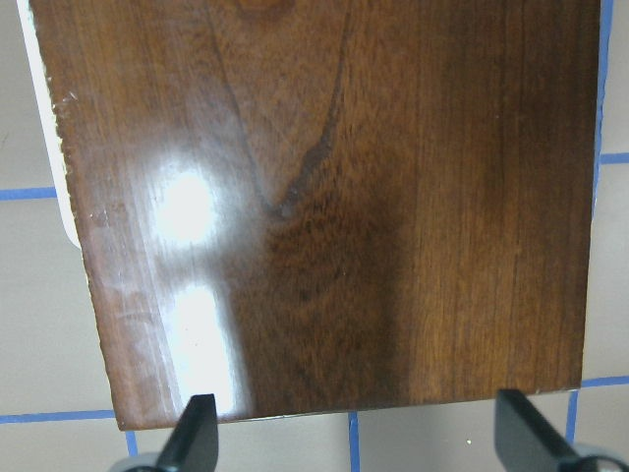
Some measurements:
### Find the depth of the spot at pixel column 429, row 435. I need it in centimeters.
49.3 cm

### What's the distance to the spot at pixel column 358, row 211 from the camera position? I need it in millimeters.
223 mm

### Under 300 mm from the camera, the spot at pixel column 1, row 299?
no

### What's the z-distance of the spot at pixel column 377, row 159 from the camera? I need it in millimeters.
218 mm

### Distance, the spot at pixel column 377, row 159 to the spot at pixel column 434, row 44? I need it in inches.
2.2 in

